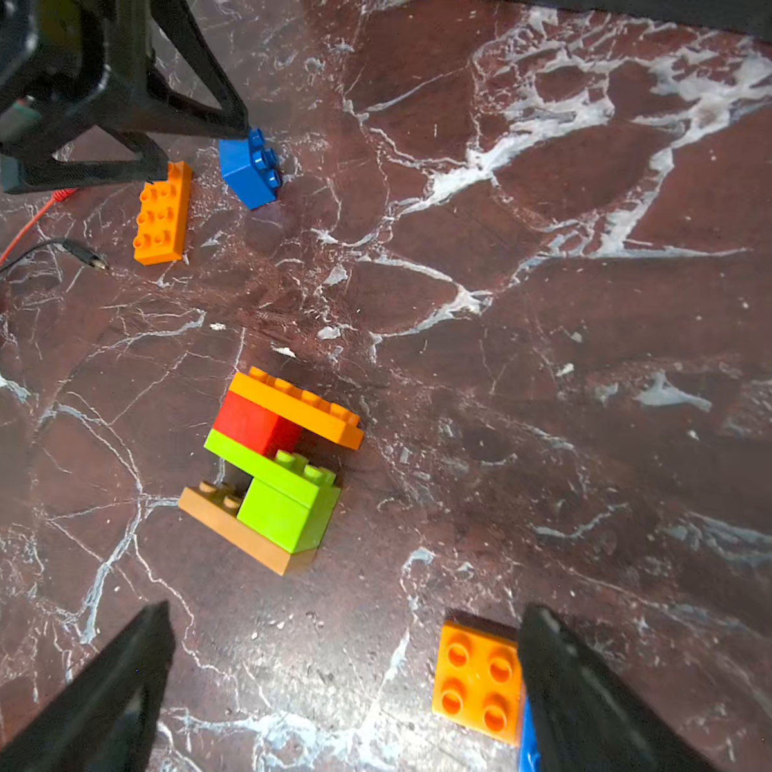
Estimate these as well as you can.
**Question:** The small blue brick seen at [246, 159] or the orange brick seen at [478, 679]: which is farther from the fingertips of the gripper?
a. the small blue brick
b. the orange brick
**Answer:** a

**Question:** Judging by the photo, is the lego seen at [165, 197] more to the left or more to the right than the orange brick seen at [478, 679]?
a. left
b. right
**Answer:** a

**Question:** Toward the orange brick seen at [478, 679], does the lego seen at [165, 197] need to move up or down in the image?
a. down
b. up
**Answer:** a

**Question:** is the lego seen at [165, 197] closer to the camera than the orange brick seen at [478, 679] or farther? choose one please
a. closer
b. farther
**Answer:** b

